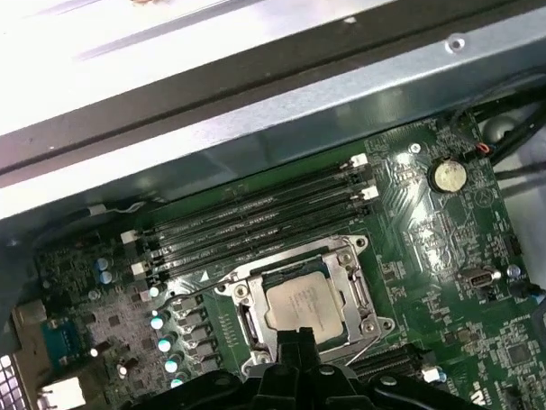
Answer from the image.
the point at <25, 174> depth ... 0.084 m.
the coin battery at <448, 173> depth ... 0.222 m.
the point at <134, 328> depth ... 0.233 m.
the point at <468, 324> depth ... 0.227 m.
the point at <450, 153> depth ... 0.228 m.
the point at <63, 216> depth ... 0.176 m.
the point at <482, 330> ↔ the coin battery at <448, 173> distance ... 0.103 m.
